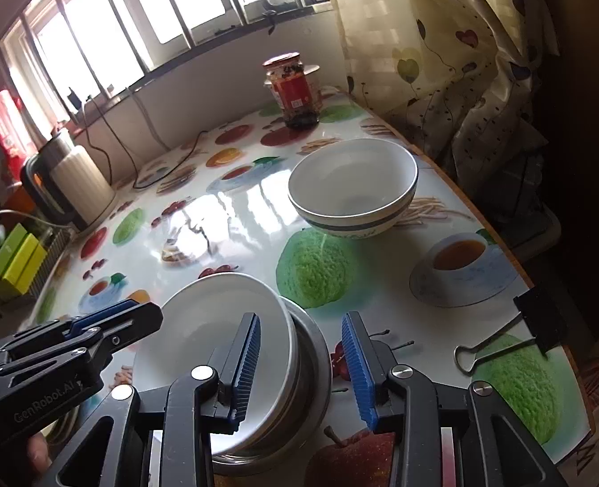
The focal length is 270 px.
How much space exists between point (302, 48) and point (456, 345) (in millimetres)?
676

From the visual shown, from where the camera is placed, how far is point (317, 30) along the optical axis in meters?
0.517

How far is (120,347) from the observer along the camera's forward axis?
11.6cm

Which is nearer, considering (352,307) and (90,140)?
(352,307)

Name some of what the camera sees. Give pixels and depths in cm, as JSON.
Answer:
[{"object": "black binder clip", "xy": [517, 325], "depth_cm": 14.5}]

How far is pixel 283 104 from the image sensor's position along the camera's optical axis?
43.0 cm

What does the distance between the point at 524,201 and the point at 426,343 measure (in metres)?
0.563

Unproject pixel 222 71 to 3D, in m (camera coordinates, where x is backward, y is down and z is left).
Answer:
(-0.558, -0.425, 0.188)

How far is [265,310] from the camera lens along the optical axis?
0.149m

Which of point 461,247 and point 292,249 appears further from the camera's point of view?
point 292,249

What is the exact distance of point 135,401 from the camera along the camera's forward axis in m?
0.059

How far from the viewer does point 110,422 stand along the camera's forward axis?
4.9cm

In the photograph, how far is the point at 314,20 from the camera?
19.62 inches

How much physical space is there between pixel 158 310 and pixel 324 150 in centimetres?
20.4

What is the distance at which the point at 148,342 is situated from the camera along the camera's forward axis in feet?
0.494

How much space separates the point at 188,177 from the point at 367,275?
39.8 cm

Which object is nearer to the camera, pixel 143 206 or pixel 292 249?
pixel 292 249

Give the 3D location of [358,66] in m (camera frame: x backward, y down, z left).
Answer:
(-0.491, -0.382, -0.128)
